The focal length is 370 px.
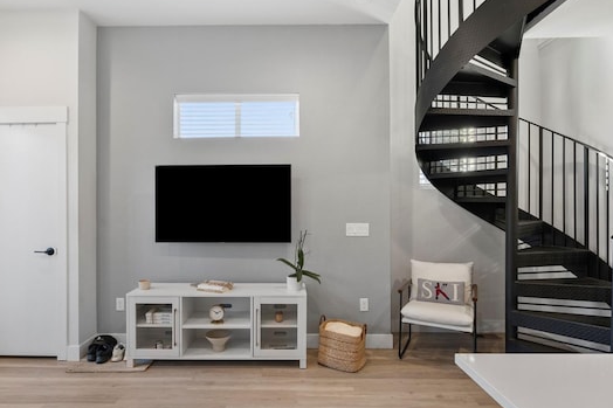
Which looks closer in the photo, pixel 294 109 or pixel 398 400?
pixel 398 400

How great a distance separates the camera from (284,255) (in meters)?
3.44

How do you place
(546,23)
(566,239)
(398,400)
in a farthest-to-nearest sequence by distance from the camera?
(566,239) → (546,23) → (398,400)

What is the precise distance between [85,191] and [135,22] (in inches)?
64.6

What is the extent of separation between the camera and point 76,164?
312 cm

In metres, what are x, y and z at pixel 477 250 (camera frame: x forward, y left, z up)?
(3.93, -1.80, -0.50)

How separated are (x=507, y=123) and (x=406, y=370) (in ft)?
7.00

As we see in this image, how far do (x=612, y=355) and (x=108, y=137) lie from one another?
3773mm

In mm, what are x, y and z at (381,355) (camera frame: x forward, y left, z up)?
(3251, -666, -1358)

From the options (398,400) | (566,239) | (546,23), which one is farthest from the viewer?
(566,239)

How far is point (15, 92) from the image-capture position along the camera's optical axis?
3139 mm

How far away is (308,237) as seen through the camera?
345 centimetres

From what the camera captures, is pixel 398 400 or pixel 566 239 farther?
pixel 566 239

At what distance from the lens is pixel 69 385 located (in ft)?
8.68

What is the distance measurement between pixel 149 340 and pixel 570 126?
447cm

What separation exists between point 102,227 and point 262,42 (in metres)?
2.33

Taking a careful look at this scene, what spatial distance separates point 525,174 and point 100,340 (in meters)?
4.54

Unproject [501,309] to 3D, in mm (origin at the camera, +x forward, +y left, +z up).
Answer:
(3928, -2047, -1117)

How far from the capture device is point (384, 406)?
7.93 feet

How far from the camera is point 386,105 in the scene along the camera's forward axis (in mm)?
3485

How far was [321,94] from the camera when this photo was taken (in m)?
3.49

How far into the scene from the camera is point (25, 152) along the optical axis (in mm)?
3116
